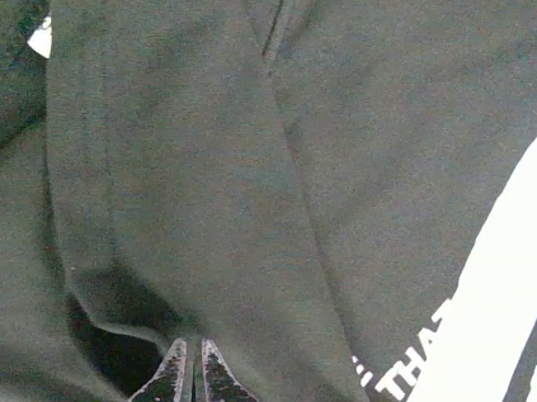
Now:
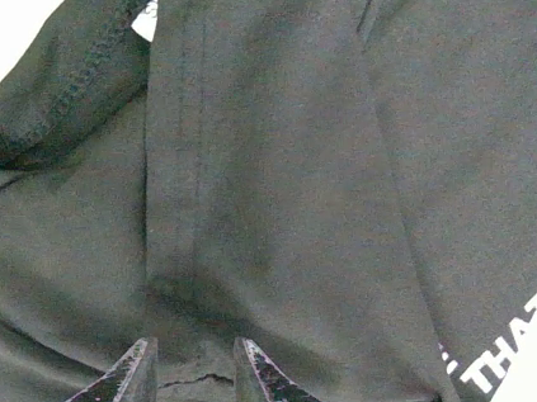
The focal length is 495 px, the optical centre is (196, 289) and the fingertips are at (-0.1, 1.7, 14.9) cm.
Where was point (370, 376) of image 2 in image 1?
[290, 394]
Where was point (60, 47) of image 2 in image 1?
out of view
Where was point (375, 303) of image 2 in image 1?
[291, 322]
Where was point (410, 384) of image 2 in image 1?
[328, 400]
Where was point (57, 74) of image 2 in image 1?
out of view
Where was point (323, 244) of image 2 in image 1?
[238, 266]
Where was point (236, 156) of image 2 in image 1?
[146, 181]
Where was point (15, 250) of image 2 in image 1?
out of view
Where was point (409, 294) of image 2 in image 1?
[323, 312]
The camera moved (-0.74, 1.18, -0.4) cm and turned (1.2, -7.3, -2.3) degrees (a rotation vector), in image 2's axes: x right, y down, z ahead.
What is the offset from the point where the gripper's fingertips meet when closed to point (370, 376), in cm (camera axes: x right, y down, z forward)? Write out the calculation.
Same point in image 1: (290, 394)
Lens distortion: small
With the camera's turn undone = (290, 394) rotated by (-1.2, 7.3, 2.3) degrees = (353, 414)
Shift in y = 414 - 376 = 38 px
Pixels from centre = 414 - 289 = 125 px
Depth = (focal length * move down - pixels from centre * move ahead) / shift = (495 * 1.18 - 125 * (-0.4)) / 38 = (584.1 - (-50)) / 38 = 634.1 / 38 = 16.7 cm
Right of the camera = (x - centre x) * depth / focal length = (370 - 196) * 16.7 / 495 = 5.9 cm
Down from the camera = (y - centre y) * depth / focal length = (376 - 289) * 16.7 / 495 = 2.9 cm
Offset = (right, down, depth) - fingertips = (5.9, 2.9, 16.7) - (-0.1, 1.7, 14.9) = (6.0, 1.2, 1.8) cm
Would the fingertips close on that exact spot? no
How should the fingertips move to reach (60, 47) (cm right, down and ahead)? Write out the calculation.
Same point in image 1: out of view, so can't triangulate
Depth by eye: about 15.5 cm
Right of the camera = (x - centre x) * depth / focal length = (60 - 196) * 15.5 / 495 = -4.3 cm
Down from the camera = (y - centre y) * depth / focal length = (47 - 289) * 15.5 / 495 = -7.6 cm
Offset = (right, down, depth) - fingertips = (-4.3, -7.6, 15.5) - (-0.1, 1.7, 14.9) = (-4.2, -9.3, 0.6) cm
Would the fingertips close on that exact spot? no
